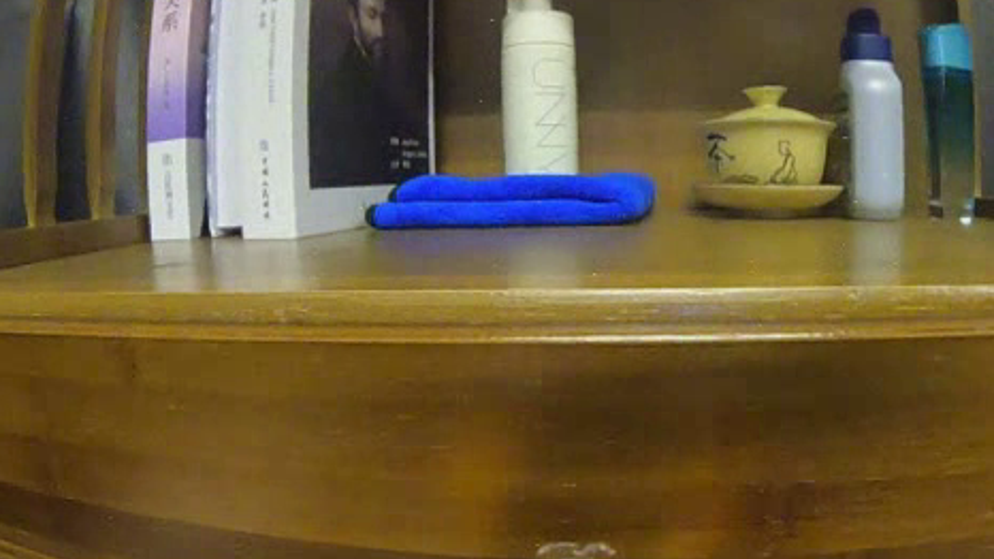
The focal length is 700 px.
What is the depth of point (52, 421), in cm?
15.0
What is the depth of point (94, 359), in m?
0.145
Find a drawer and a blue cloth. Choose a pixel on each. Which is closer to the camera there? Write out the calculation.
Drawer: pixel (585, 464), depth ≈ 14.0 cm
Blue cloth: pixel (515, 201), depth ≈ 34.1 cm
Compare the depths: 14.0 < 34.1
Closer to the camera: drawer
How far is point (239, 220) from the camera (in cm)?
34.3
